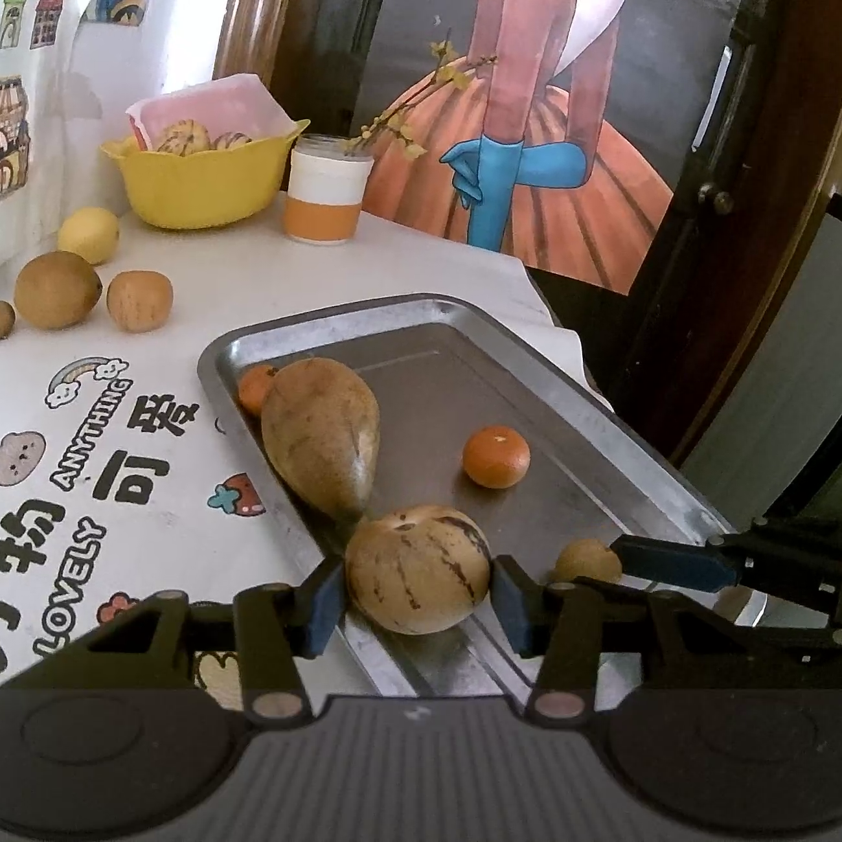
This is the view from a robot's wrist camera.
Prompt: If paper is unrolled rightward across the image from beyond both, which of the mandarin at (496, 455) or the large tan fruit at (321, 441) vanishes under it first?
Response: the large tan fruit

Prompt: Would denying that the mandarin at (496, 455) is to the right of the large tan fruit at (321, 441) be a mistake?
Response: yes

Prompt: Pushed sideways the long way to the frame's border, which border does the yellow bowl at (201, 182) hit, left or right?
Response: right

